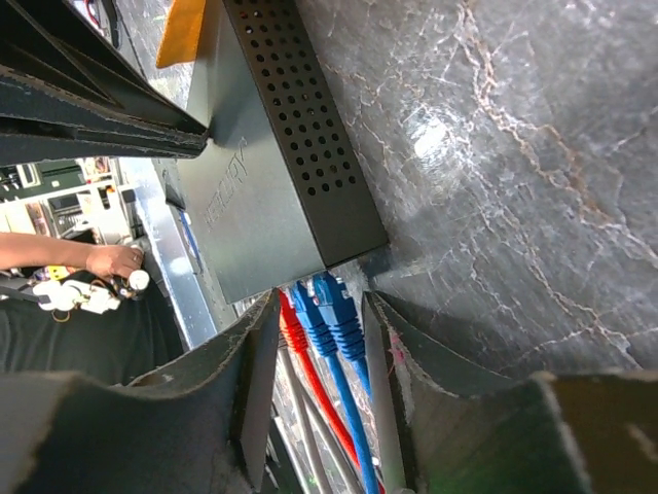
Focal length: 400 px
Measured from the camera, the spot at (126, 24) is 38.6 centimeters away.
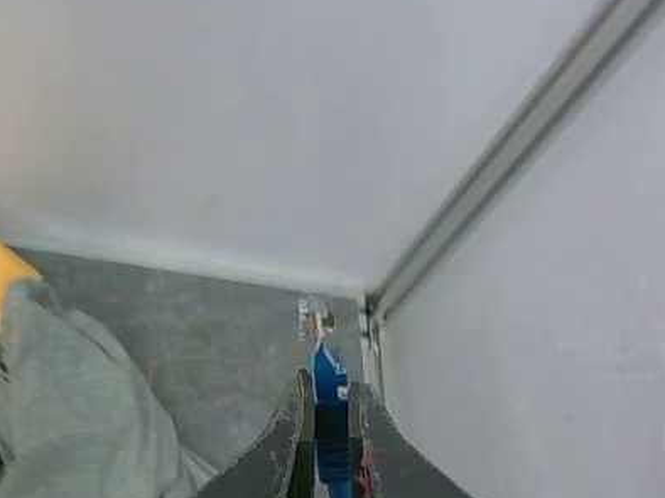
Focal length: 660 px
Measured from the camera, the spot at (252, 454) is 9.7 centimeters away.
